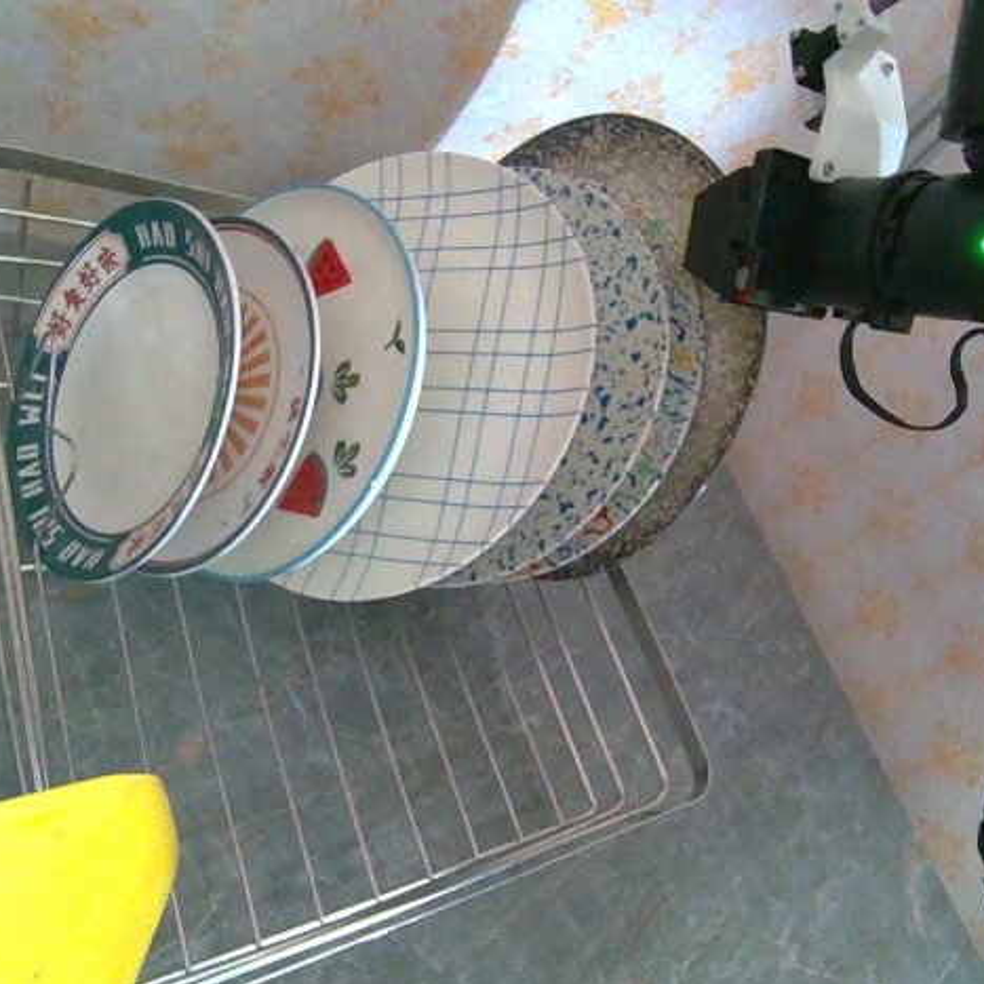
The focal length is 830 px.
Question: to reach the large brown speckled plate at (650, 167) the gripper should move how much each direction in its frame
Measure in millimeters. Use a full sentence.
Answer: The hand-frame displacement from the fingertips to the large brown speckled plate at (650, 167) is 42 mm right, 41 mm up and 445 mm forward.

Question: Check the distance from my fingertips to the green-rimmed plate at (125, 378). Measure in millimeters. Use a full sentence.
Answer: From the end effector fingertips to the green-rimmed plate at (125, 378) it is 394 mm.

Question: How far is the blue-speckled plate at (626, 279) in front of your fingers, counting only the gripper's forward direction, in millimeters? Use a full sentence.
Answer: Moving straight along its axis, the tool tip reaches the level of the blue-speckled plate at (626, 279) after 382 mm.

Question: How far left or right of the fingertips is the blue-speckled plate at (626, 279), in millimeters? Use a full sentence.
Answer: The lateral offset of the blue-speckled plate at (626, 279) from the gripper fingertips is 27 mm right.

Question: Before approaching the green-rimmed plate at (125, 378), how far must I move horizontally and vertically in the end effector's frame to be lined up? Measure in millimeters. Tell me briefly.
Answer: It's 222 mm left and 48 mm down.

